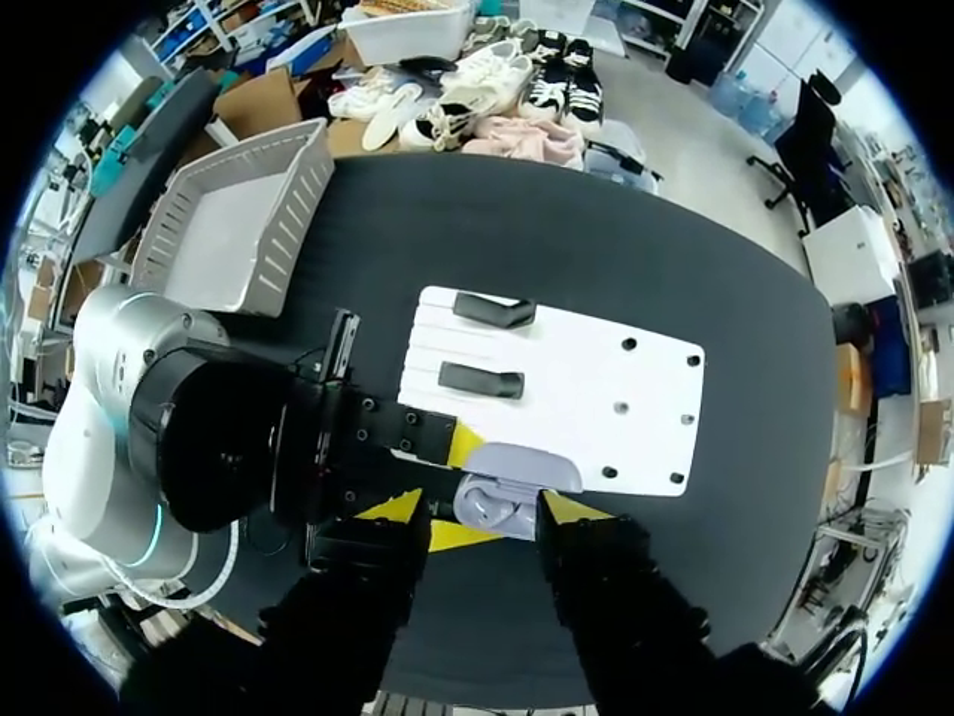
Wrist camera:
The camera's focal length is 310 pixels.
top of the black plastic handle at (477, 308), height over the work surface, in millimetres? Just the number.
45
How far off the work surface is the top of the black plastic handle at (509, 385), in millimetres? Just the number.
46
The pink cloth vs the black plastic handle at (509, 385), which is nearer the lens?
black plastic handle
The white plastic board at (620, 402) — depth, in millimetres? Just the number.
268
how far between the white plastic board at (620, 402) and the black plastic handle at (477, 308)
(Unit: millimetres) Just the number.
154
